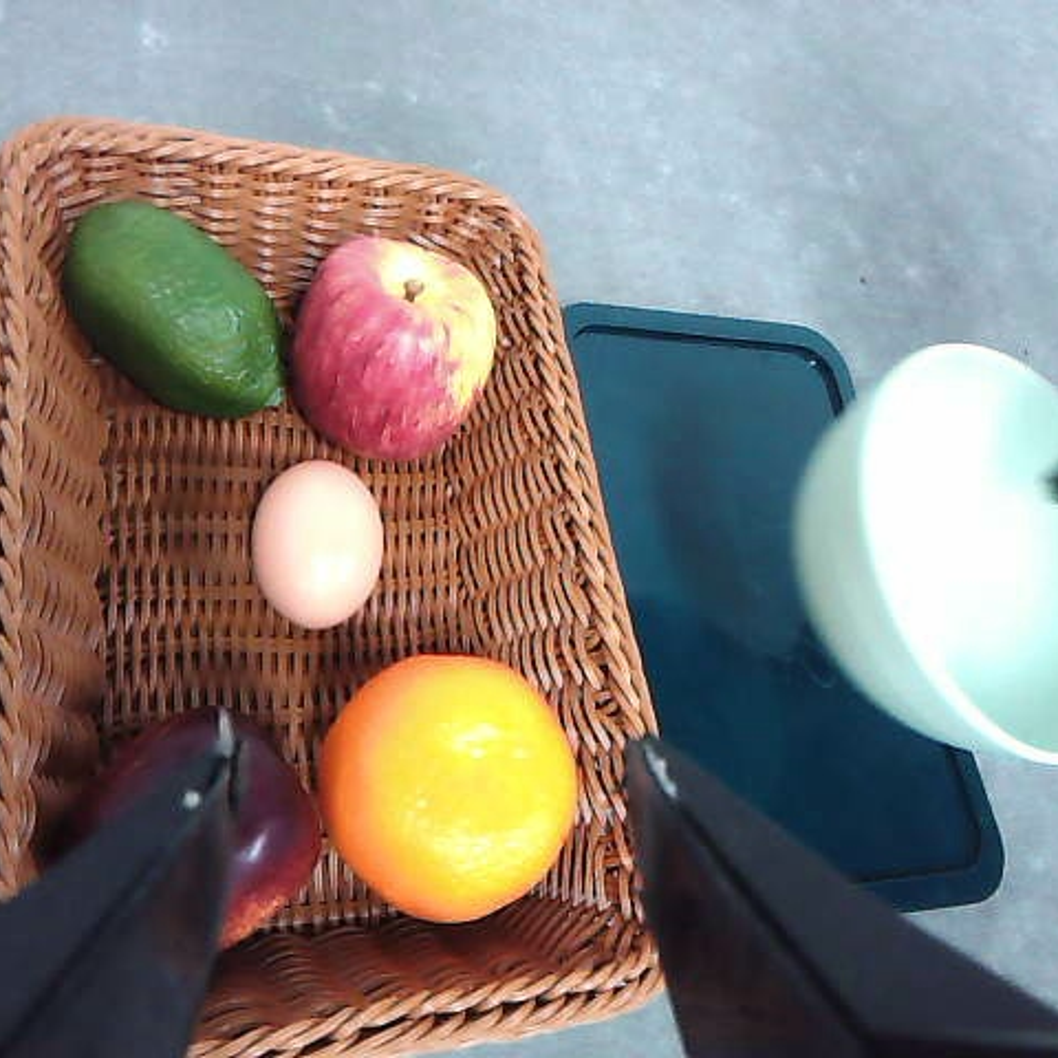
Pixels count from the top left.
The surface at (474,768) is 7.2 centimetres above the tabletop.
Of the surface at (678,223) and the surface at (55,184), the surface at (678,223) is lower.
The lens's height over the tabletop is 33.8 centimetres.
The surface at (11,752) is 6.5 centimetres above the tabletop.
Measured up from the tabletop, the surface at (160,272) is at 6.5 centimetres.
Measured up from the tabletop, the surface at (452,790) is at 7.1 centimetres.
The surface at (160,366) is 4.4 centimetres above the tabletop.
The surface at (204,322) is 6.0 centimetres above the tabletop.
